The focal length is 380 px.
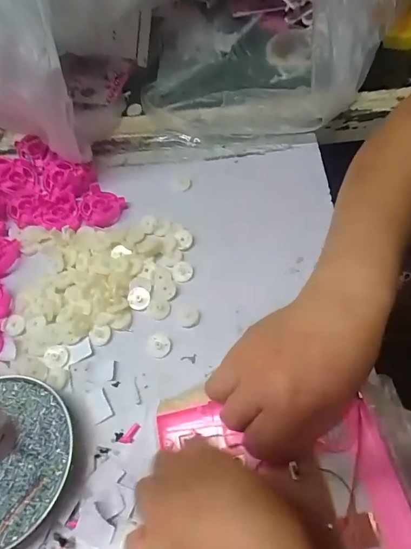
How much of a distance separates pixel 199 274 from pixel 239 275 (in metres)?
0.044

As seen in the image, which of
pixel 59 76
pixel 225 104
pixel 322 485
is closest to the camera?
pixel 322 485

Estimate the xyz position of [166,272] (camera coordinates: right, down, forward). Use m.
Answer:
(-0.043, -0.002, 0.417)

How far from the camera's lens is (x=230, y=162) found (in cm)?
50.0

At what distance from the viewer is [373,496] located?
0.890 feet

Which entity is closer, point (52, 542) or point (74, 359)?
point (52, 542)

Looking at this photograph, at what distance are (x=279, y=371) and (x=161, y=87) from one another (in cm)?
47.7

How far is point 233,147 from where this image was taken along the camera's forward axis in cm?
51.0

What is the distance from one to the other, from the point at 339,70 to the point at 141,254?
0.342 metres

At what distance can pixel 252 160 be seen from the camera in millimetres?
500

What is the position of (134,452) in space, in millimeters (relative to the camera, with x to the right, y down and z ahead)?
(-62, 155, 334)

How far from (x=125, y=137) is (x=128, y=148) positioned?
0.055 feet

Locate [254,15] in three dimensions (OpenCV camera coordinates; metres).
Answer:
(0.081, -0.427, 0.633)

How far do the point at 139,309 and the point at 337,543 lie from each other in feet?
0.845

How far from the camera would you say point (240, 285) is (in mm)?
409

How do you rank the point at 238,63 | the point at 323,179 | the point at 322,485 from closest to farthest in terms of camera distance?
the point at 322,485, the point at 323,179, the point at 238,63

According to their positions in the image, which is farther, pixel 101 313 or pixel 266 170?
pixel 266 170

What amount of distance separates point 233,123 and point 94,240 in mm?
240

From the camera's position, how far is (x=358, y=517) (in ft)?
0.873

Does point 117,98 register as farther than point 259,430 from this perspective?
Yes

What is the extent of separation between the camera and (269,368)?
24.1 cm

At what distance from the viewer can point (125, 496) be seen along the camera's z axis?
1.034 ft

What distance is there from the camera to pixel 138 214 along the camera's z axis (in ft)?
1.554
